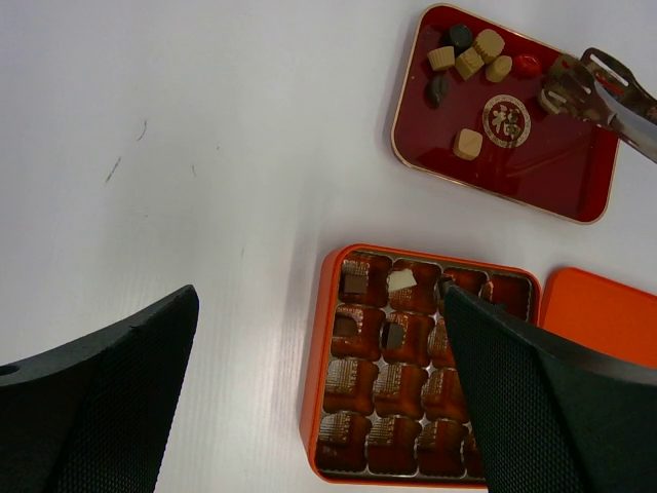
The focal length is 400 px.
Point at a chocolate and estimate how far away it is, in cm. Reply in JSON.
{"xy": [469, 65], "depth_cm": 39.2}
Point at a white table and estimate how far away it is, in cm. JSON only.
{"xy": [205, 154], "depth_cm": 34.7}
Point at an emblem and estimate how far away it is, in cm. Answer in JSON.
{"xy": [505, 121], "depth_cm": 40.8}
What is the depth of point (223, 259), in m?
0.34
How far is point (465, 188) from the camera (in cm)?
39.3
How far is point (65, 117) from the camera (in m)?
0.33
